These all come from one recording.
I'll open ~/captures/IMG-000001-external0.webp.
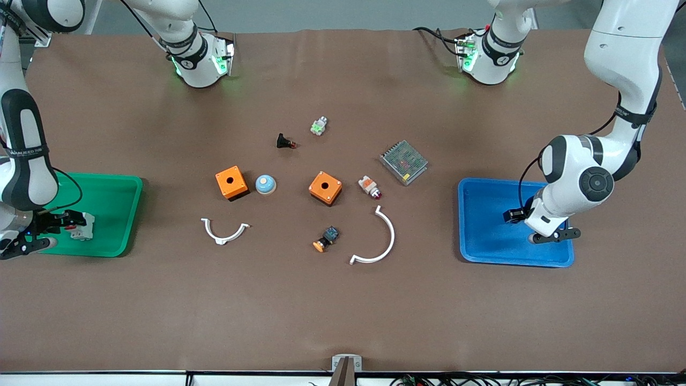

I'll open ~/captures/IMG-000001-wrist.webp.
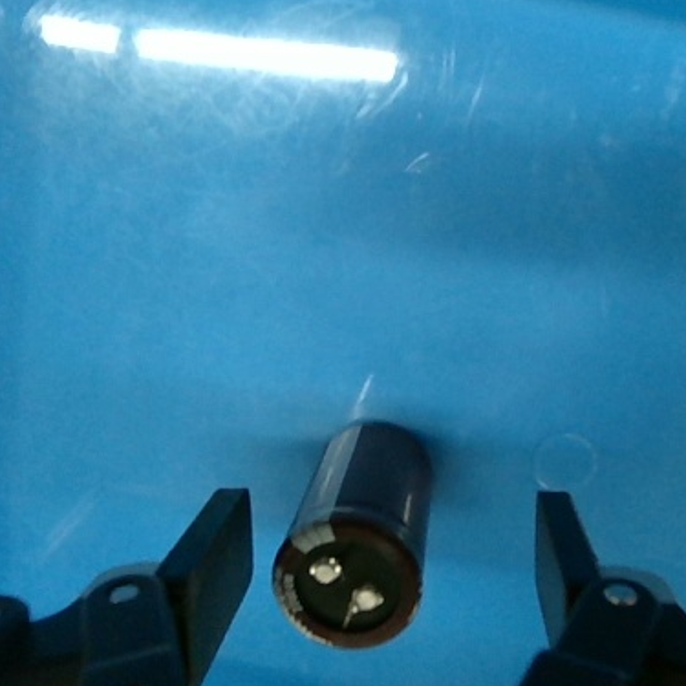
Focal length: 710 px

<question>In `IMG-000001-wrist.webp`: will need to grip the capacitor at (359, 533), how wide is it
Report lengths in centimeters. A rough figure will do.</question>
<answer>3 cm.</answer>
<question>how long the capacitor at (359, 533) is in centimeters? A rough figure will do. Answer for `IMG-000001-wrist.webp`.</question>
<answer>5 cm.</answer>
